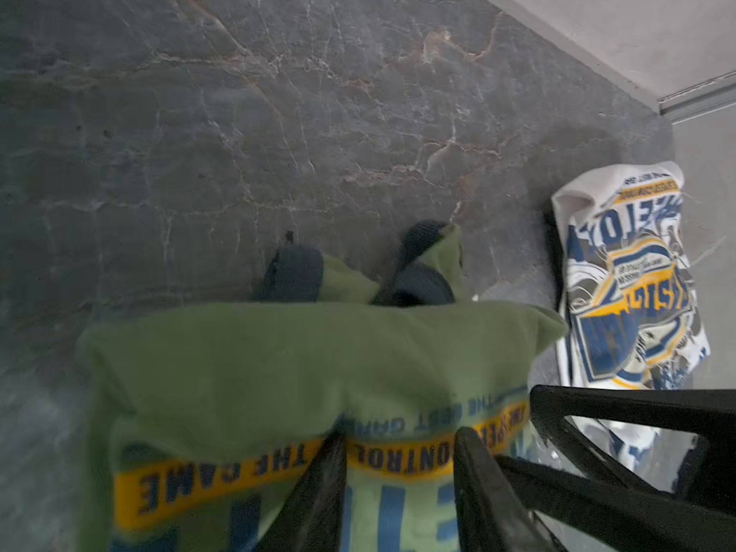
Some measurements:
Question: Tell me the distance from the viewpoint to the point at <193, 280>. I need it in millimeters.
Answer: About 135mm.

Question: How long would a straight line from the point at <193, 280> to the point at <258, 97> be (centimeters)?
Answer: They're about 8.0cm apart.

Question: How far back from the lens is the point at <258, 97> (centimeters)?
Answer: Looks like 14.9cm.

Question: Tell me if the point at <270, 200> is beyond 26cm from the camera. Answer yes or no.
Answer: No

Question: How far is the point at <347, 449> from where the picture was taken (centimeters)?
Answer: Roughly 9.3cm.

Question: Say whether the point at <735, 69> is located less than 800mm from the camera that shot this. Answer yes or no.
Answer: Yes

